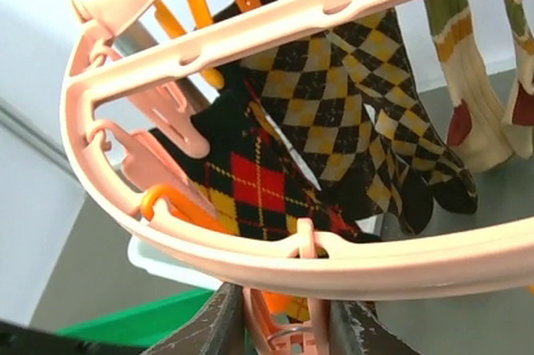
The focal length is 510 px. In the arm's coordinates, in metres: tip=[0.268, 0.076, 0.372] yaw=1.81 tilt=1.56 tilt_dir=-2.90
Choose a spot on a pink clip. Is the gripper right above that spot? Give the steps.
Pink clip: pixel (274, 340)
Spot straight below the gripper: (289, 289)
Offset right in the image ≈ -0.011 m
Offset up in the image ≈ -0.009 m
Image right, in the arm's axes = (cos(yaw), sin(yaw)) = (cos(1.81), sin(1.81)) = (-0.237, 0.972)
Image up, in the arm's axes = (-sin(yaw), cos(yaw)) = (-0.972, -0.237)
Move = offset right × image right + offset up × image up = -0.011 × (-0.237, 0.972) + (-0.009) × (-0.972, -0.237) = (0.011, -0.009) m
New position = tip + move = (0.268, 0.076) + (0.011, -0.009) = (0.279, 0.067) m
Distance to move = √(0.011² + (-0.009)²) = 0.014 m
Lined up (within 0.02 m)? 0.014 < 0.02, so yes
